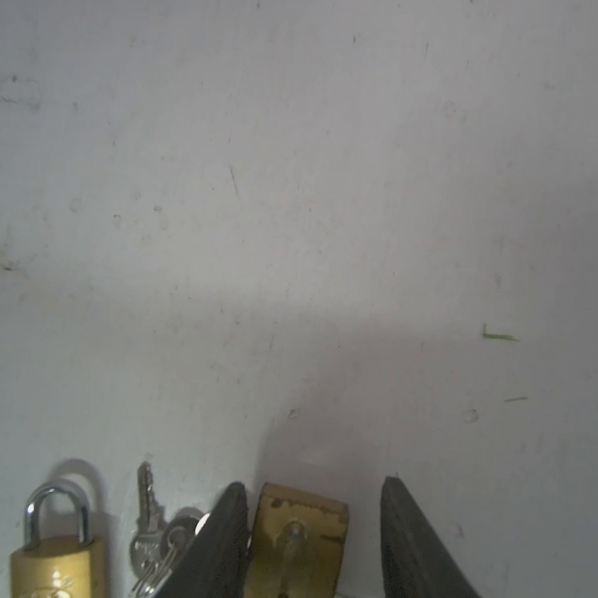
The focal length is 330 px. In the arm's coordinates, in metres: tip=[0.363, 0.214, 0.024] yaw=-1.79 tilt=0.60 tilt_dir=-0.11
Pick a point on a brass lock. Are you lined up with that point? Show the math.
Brass lock: at (301, 538)
Spot straight below the gripper: (304, 508)
Error right in the picture: about -0.001 m
Error up in the picture: about -0.007 m
Picture right, in the arm's axes = (cos(yaw), sin(yaw)) = (cos(-1.79), sin(-1.79)) = (-0.217, -0.976)
Picture up, in the arm's axes = (-sin(yaw), cos(yaw)) = (0.976, -0.217)
Move = error right * picture right + error up * picture up = -0.001 * (-0.217, -0.976) + (-0.007) * (0.976, -0.217) = (-0.007, 0.002) m
Goal = tip + move = (0.363, 0.214) + (-0.007, 0.002) = (0.356, 0.216) m
Length of the move = sqrt((-0.007)^2 + 0.002^2) = 0.007 m
Lined up (within 0.02 m)? 0.007 < 0.02, so yes
